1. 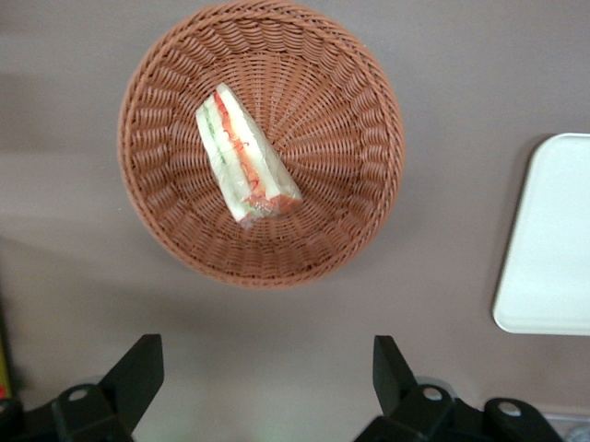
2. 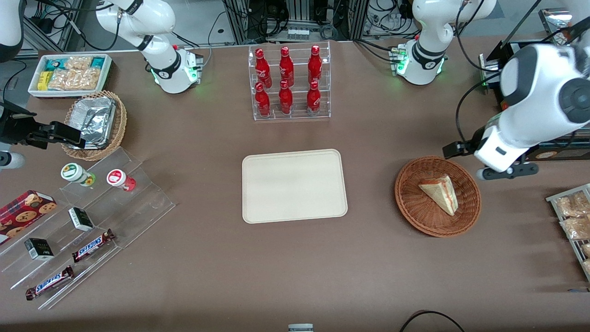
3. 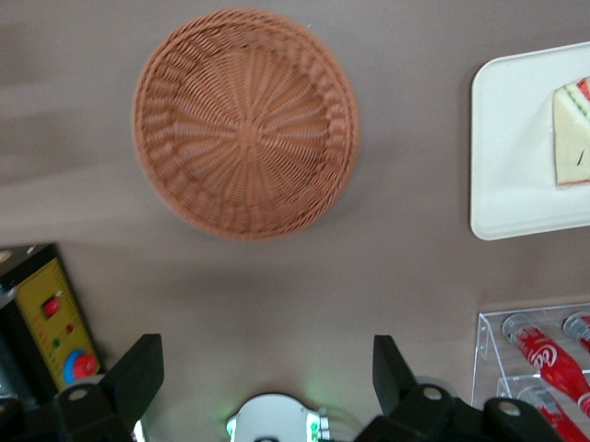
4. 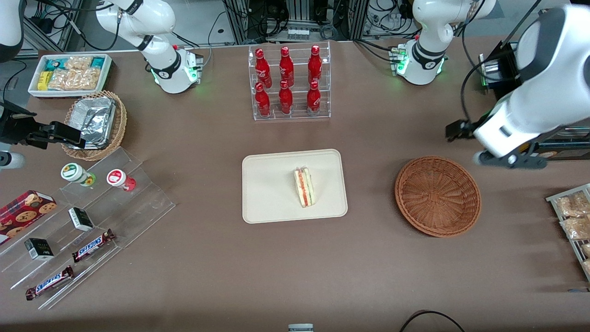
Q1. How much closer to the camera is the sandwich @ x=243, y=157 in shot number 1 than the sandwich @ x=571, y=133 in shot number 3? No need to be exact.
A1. 16 cm

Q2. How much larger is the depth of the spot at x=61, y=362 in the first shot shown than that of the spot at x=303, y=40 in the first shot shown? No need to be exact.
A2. 17 cm

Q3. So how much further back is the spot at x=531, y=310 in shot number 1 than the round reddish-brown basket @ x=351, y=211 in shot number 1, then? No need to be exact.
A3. 7 cm

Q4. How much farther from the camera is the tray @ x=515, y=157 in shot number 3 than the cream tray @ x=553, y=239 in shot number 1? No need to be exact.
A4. 7 cm

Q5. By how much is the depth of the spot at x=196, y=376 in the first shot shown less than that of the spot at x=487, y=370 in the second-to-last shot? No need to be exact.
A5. 15 cm

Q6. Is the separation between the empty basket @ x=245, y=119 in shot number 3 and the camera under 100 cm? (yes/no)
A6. Yes

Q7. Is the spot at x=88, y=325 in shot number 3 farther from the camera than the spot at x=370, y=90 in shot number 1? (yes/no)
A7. Yes

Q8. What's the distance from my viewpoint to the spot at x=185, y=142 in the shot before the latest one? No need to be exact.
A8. 51 cm

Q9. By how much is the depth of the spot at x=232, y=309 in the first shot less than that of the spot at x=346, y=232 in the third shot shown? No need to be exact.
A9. 8 cm

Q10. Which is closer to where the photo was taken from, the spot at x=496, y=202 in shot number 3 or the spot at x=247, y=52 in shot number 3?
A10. The spot at x=247, y=52 in shot number 3

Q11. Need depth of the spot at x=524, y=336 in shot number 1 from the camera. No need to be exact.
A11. 50 cm

